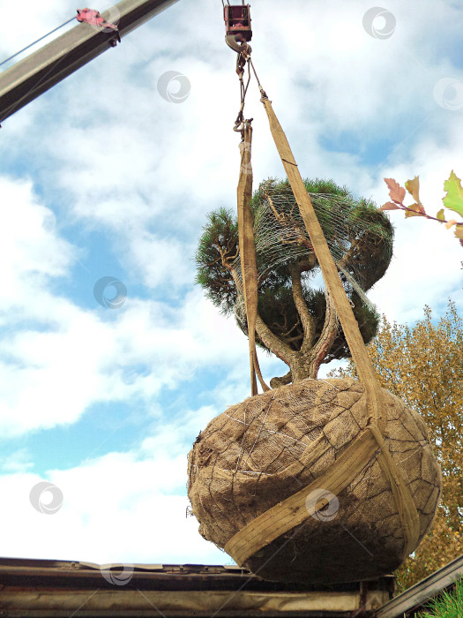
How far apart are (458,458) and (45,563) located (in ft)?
16.6

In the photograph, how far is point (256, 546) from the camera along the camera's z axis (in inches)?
51.9

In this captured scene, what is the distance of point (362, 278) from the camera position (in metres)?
5.55

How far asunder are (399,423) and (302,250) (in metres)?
3.96

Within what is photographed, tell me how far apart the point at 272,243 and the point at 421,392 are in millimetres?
2860

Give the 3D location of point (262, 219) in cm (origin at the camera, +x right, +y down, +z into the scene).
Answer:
(31, -89, 508)

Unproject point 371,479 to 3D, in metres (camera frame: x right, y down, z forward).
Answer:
(0.34, 0.41, 1.24)

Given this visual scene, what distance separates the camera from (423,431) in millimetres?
1423

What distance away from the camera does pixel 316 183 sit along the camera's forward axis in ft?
19.1

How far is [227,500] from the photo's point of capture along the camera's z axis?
1305 mm

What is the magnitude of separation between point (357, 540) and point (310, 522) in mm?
153

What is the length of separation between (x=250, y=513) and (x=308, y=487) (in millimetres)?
183

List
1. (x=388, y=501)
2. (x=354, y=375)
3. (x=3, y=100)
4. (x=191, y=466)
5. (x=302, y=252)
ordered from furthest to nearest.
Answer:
(x=354, y=375) > (x=302, y=252) > (x=3, y=100) > (x=191, y=466) > (x=388, y=501)

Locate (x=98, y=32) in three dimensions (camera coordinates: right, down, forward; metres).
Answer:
(-0.64, -1.33, 2.46)

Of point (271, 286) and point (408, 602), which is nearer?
point (408, 602)

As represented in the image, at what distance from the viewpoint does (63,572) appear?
1782 millimetres

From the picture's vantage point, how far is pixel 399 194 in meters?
0.50

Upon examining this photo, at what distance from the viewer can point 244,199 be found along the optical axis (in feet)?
6.29

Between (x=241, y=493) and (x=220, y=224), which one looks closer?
(x=241, y=493)

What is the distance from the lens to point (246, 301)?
1.95 m

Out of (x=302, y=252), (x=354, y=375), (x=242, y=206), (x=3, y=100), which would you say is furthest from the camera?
(x=354, y=375)

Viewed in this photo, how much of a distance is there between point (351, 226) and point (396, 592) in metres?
3.70

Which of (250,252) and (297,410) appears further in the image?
(250,252)
